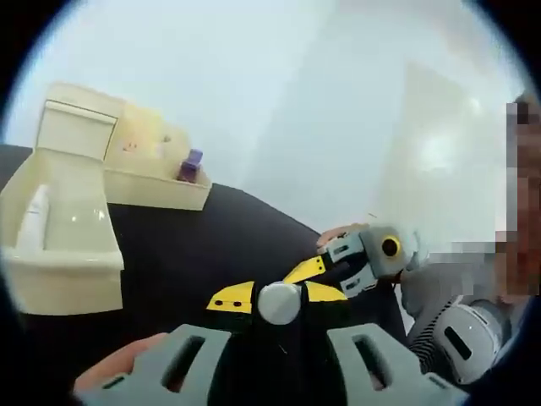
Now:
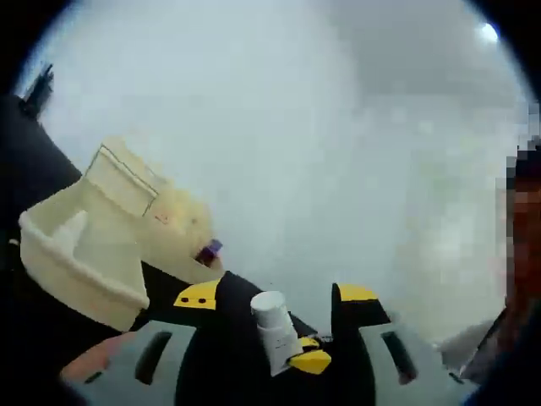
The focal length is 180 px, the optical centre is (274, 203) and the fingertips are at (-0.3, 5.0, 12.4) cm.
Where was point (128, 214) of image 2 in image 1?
[90, 158]
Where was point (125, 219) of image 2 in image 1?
[88, 165]
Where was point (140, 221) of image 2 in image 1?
[105, 160]
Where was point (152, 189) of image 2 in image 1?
[110, 116]
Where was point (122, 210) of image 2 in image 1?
[82, 157]
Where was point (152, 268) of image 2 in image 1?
[126, 207]
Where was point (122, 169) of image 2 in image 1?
[73, 111]
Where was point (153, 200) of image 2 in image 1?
[113, 128]
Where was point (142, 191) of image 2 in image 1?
[99, 124]
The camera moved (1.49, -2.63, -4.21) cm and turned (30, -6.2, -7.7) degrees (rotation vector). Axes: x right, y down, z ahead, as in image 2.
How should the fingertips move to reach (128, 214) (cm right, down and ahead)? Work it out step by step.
Same point in image 1: (90, 158)
Lens distortion: too large to triangulate
Depth by eye: about 21.8 cm
Right of the camera: about -23.4 cm
Down from the camera: about 1.8 cm
From the fingertips = (right, down, depth) - fingertips = (-23.4, 1.8, 21.8) - (-0.3, 5.0, 12.4) = (-23.1, -3.2, 9.4) cm
Between the fingers? no
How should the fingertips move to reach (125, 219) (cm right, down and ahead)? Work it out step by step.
Same point in image 1: (88, 165)
Lens distortion: too large to triangulate
Depth by eye: about 21.2 cm
Right of the camera: about -23.7 cm
Down from the camera: about 2.6 cm
From the fingertips = (right, down, depth) - fingertips = (-23.7, 2.6, 21.2) - (-0.3, 5.0, 12.4) = (-23.4, -2.4, 8.8) cm
Between the fingers? no
